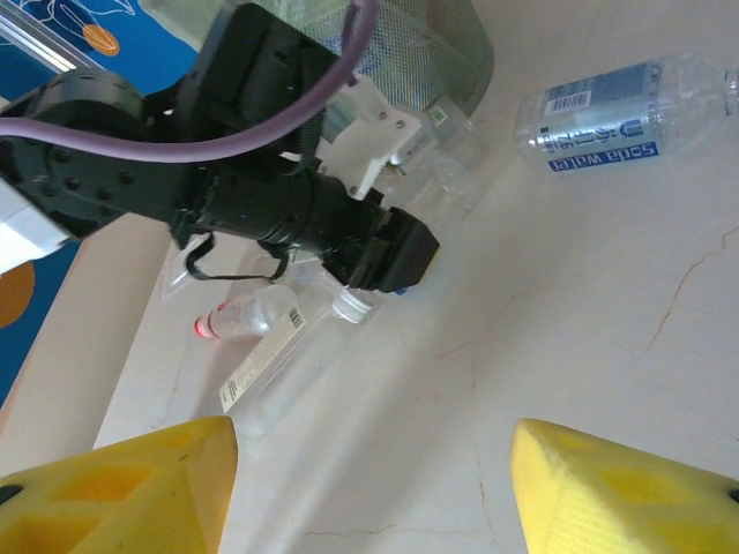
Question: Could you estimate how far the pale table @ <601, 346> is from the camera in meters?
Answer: 0.304

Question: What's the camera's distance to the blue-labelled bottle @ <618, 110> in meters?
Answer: 0.310

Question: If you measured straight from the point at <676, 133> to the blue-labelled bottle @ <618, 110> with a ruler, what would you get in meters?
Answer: 0.041

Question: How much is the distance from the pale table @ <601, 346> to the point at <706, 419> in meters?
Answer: 0.070

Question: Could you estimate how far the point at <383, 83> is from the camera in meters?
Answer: 0.431

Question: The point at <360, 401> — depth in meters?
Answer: 0.415

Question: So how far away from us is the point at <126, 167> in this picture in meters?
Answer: 0.215

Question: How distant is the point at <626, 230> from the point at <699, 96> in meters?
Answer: 0.095

